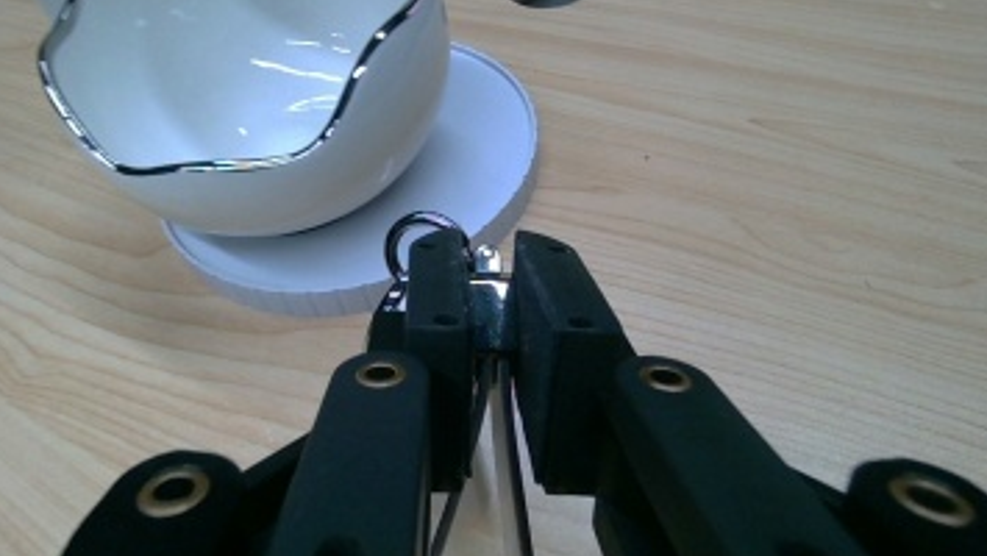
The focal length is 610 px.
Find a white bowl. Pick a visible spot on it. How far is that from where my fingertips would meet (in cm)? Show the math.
Where the fingertips would meet: pixel (485, 307), depth: about 11.2 cm
White bowl: pixel (246, 48), depth: about 26.6 cm
Ahead = object depth - fingertip depth = 26.6 - 11.2 = 15.4 cm
Right of the fingertips: about -9.3 cm
Down from the fingertips: about -10.3 cm
Distance = sqrt(ahead^2 + right^2 + down^2) = sqrt(15.4^2 + (-9.3)^2 + (-10.3)^2) = 20.7 cm
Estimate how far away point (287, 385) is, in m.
0.21
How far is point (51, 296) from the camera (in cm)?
25.0
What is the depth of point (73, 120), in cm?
18.9
